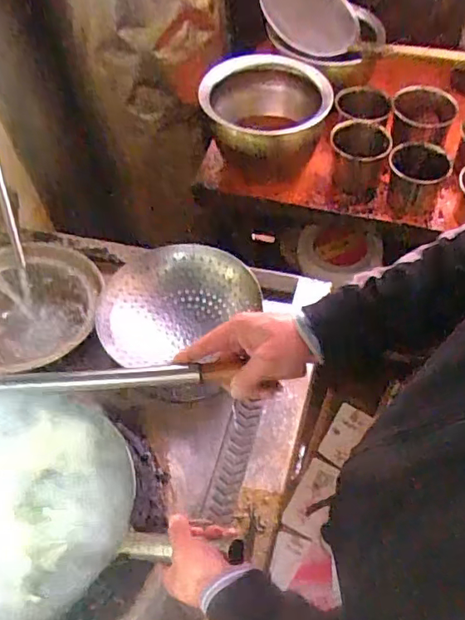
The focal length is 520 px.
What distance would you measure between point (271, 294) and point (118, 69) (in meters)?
0.601

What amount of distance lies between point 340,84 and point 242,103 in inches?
9.14

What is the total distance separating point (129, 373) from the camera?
1.880 ft

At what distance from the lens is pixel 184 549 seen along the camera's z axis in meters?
0.520

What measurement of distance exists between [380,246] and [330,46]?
475mm

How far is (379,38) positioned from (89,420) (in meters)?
1.141

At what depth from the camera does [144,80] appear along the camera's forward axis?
1.343 meters

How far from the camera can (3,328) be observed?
1028 millimetres

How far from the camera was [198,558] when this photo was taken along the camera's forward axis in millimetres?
508

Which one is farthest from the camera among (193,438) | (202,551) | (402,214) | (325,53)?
(325,53)

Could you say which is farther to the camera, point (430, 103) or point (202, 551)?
point (430, 103)

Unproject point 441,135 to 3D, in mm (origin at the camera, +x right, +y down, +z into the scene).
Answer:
(492, -393, 1254)

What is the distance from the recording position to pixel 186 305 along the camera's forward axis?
1.050 meters

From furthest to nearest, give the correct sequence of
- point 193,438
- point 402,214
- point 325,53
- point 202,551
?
point 325,53
point 402,214
point 193,438
point 202,551

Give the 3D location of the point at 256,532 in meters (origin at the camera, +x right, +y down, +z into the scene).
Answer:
(0.035, 0.334, 0.729)

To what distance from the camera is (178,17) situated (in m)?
1.298

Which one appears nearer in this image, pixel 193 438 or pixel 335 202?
pixel 193 438

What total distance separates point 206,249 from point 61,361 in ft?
1.111

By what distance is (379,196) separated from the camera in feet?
4.160

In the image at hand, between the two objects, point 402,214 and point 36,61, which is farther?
point 36,61

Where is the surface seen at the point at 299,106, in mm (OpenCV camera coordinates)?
(178, -480, 1398)

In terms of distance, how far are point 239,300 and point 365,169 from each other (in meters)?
0.526

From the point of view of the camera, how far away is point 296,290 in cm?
106.9
